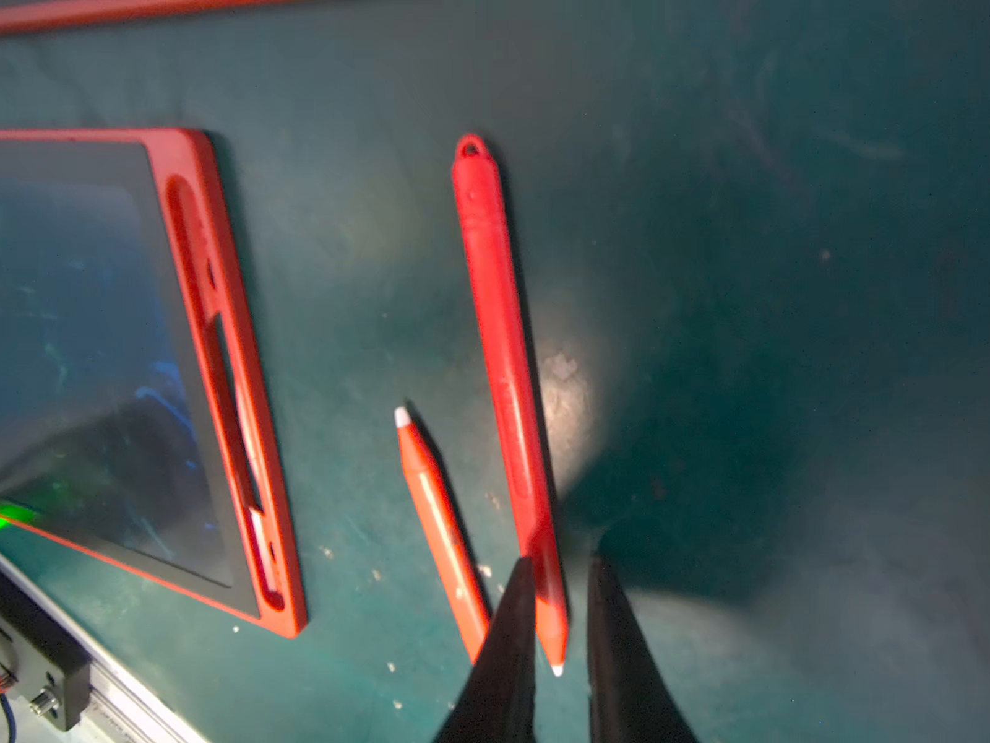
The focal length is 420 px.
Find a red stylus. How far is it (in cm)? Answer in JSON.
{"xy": [475, 168], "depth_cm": 7.3}
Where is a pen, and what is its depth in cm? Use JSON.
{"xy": [422, 473], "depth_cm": 9.8}
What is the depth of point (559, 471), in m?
0.090
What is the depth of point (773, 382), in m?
0.072
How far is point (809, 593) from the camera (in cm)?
8.1
